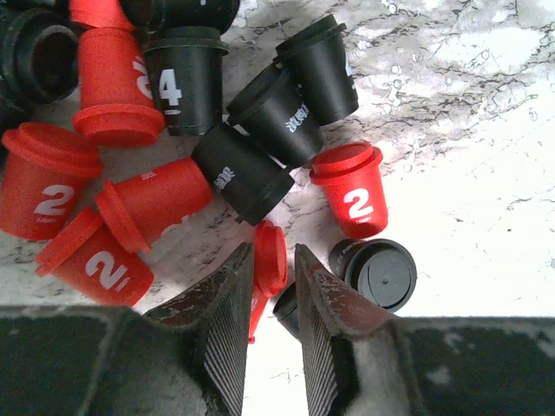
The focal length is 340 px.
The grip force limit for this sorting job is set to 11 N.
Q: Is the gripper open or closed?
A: Partly open
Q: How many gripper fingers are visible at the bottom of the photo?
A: Two
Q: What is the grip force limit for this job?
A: 11 N
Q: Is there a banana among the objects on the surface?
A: No, there is no banana in view.
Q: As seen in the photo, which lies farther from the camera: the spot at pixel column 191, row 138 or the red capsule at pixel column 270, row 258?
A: spot at pixel column 191, row 138
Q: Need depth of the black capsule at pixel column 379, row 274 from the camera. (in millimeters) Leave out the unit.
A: 153
